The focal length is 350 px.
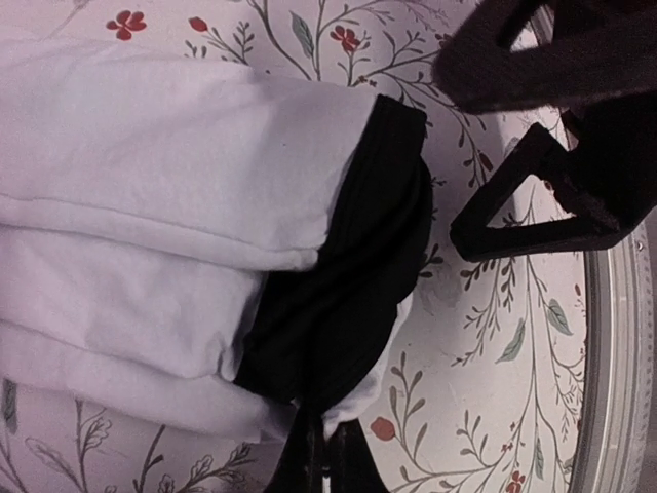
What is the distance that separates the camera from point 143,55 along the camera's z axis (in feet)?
0.320

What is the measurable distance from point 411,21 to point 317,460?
0.676 feet

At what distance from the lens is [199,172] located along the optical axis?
92 mm

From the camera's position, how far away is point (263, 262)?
0.094 m

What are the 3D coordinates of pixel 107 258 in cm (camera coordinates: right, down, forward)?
(-5.6, 0.4, 7.8)

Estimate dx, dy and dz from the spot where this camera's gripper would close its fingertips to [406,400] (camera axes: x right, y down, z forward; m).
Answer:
(0.029, 0.005, 0.022)

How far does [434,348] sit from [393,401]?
1.03 inches

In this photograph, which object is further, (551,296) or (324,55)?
(551,296)

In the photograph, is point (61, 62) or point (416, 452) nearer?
point (61, 62)

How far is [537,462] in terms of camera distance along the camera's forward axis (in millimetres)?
138

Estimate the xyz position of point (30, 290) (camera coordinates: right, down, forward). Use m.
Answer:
(-0.076, 0.012, 0.067)

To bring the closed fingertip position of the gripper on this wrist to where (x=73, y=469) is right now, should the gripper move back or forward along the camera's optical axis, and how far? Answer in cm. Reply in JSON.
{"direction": "back", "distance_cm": 2.5}

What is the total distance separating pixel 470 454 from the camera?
0.401ft

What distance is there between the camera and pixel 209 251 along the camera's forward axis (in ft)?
0.294

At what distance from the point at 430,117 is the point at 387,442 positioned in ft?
0.455

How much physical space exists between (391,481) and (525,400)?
0.268 feet

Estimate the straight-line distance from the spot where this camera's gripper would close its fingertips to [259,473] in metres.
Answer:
0.029

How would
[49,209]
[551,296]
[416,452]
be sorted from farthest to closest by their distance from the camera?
[551,296] → [416,452] → [49,209]

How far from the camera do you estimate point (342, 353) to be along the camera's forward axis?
0.084 m

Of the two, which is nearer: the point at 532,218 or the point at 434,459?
the point at 434,459

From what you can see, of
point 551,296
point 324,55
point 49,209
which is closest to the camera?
point 49,209

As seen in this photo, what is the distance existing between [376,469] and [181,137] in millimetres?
98

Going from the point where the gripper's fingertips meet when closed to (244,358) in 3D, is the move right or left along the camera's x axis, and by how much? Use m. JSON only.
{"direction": "left", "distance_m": 0.021}

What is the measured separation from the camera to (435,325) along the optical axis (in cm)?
12.8

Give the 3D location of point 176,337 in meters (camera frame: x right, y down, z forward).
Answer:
(-0.038, 0.025, 0.082)

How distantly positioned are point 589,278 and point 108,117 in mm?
269

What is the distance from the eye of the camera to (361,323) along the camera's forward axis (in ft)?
0.289
